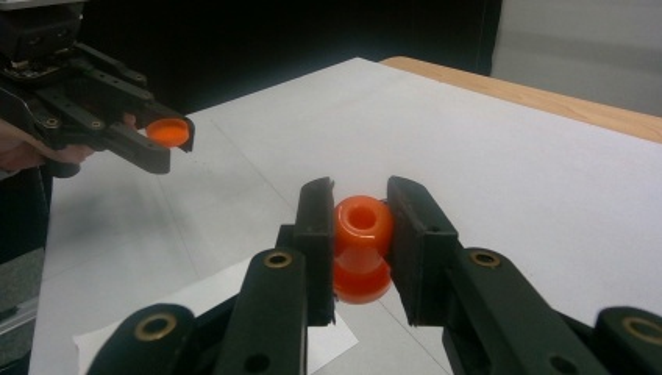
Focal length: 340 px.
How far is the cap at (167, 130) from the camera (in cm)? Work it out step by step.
True size ≈ 2.1 cm
Endpoints: (167, 117), (167, 146)
Size in the image = 146 − 117 = 29 px
Distance from the camera = focal length × true size ÷ size in the image = 340 × 2.1 ÷ 29 = 24.6 cm
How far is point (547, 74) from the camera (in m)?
1.48
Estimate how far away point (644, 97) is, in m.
1.26
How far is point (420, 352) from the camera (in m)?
0.19
